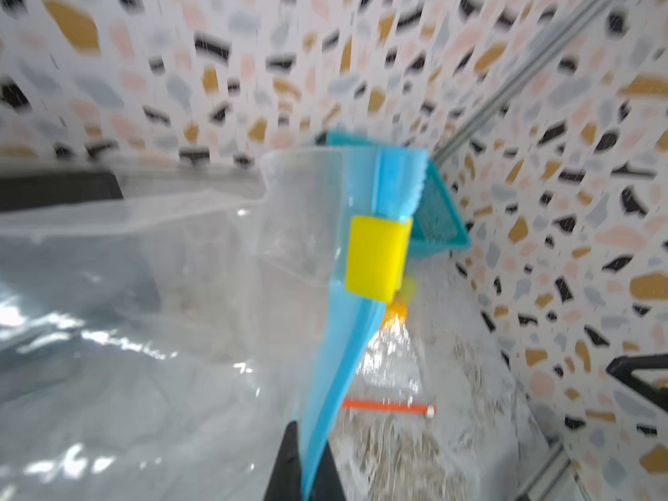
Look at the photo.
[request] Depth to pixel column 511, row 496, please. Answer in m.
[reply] 0.605 m
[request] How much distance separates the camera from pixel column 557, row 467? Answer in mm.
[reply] 711 mm
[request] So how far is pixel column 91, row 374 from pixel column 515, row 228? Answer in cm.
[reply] 89.8 cm
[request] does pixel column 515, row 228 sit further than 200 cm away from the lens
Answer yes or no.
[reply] no
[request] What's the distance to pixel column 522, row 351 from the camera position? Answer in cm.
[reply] 81.5 cm
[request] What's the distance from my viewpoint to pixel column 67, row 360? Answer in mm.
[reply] 333 mm
